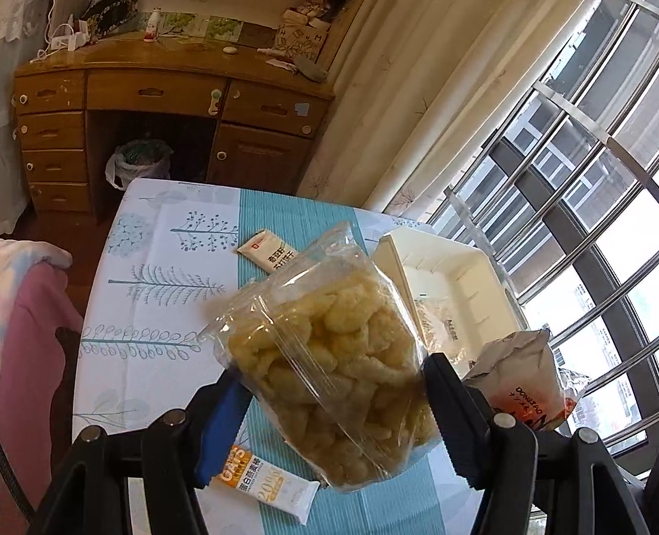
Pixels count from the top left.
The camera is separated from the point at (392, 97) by 54.3 centimetres.
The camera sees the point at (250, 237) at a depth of 47.7 centimetres.
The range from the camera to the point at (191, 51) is 80.5 centimetres.
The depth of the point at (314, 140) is 103.0 centimetres.
